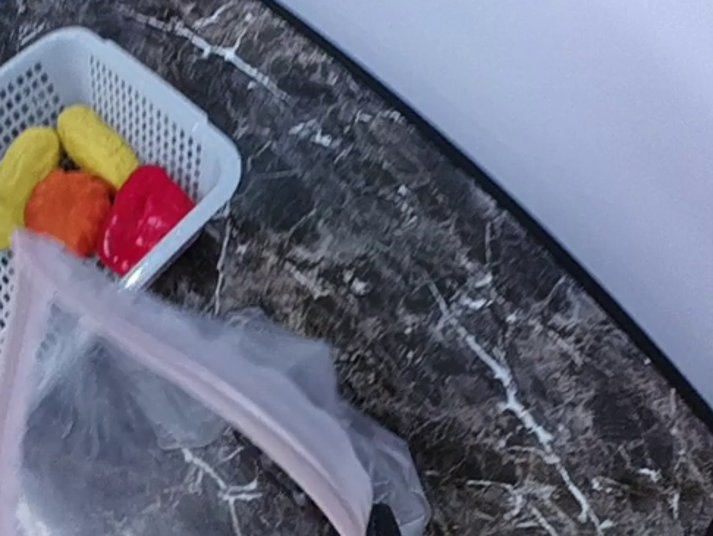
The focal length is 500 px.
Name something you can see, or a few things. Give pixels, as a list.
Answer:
- pinkish-white zipper strip (200, 385)

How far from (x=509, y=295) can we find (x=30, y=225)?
16.96 inches

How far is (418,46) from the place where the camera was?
0.476 m

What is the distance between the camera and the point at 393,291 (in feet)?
1.454

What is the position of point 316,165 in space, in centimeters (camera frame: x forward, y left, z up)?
(48.2, 3.9, 10.0)

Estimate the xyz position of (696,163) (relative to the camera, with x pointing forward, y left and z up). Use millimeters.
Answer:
(331, -270, 83)

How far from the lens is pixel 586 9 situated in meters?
0.324

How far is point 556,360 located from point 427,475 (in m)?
0.163

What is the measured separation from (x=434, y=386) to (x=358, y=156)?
23.4cm

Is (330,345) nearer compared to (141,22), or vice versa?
(330,345)

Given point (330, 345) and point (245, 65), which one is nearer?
point (330, 345)

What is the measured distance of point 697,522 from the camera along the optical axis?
1.297 feet

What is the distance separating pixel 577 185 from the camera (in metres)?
0.441

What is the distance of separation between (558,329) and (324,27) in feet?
1.404

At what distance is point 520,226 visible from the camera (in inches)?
19.31

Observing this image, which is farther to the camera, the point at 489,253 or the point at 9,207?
the point at 489,253

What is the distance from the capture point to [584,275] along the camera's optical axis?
1.571ft

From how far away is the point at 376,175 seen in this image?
487 millimetres
